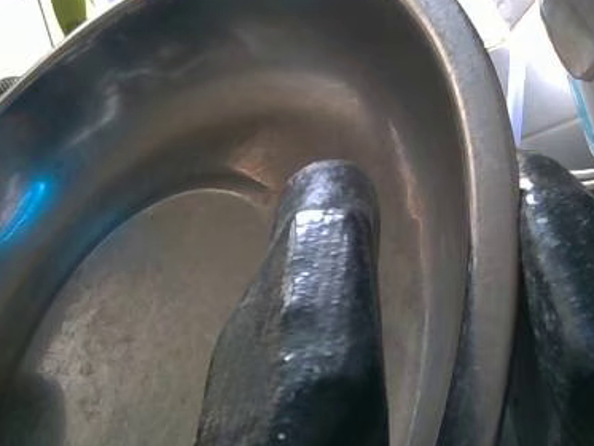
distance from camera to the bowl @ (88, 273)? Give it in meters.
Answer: 0.208 meters.
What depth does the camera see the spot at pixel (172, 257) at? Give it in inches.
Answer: 7.4 inches.
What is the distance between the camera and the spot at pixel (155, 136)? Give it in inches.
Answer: 7.9 inches.
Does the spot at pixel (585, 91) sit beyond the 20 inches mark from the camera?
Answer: No.
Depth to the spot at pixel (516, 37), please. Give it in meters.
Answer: 0.463 meters.
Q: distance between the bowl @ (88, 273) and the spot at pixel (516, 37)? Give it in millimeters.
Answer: 377 millimeters.
